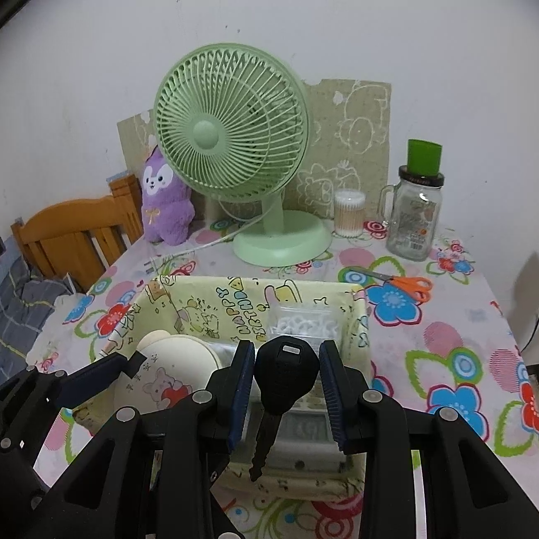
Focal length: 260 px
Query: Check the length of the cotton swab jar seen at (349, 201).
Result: 8.4 cm
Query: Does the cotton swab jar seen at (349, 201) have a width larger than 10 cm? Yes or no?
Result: no
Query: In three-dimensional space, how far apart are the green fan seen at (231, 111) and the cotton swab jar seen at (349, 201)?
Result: 24.9 cm
